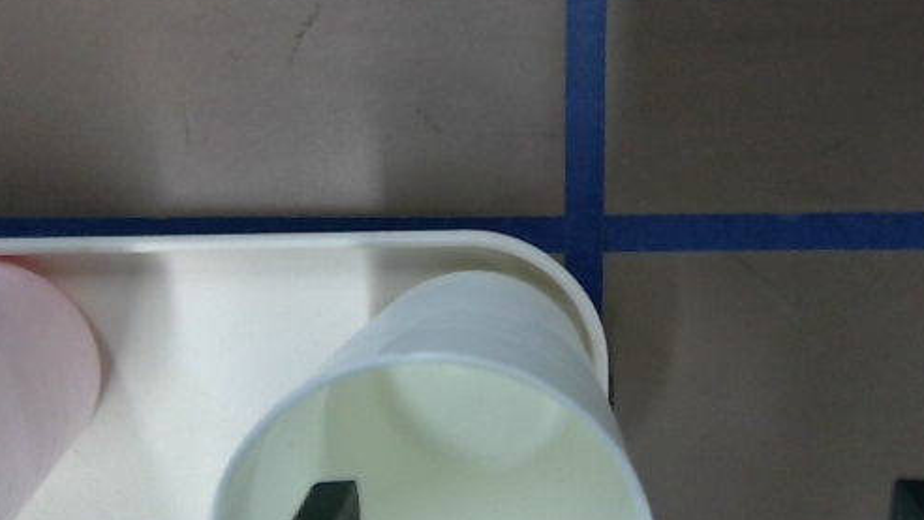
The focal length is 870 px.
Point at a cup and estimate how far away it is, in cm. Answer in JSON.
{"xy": [462, 412], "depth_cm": 23.1}
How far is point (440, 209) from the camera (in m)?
0.221
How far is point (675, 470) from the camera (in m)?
0.237
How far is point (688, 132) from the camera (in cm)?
21.8
